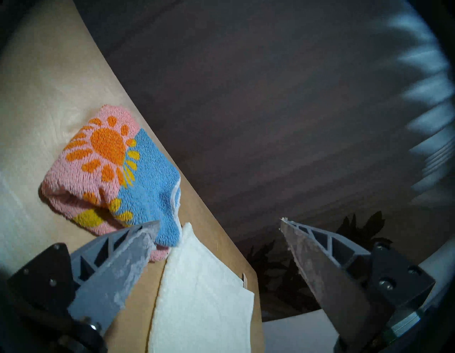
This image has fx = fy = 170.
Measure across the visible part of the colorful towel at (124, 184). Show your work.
Actual span ~ 16.3 cm
Edges: (67, 143), (179, 223)
Apparent span = sqrt((179 - 67)**2 + (223 - 143)**2) = 138 px
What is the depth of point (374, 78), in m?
0.741
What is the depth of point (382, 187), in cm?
107.2
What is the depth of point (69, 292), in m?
0.041
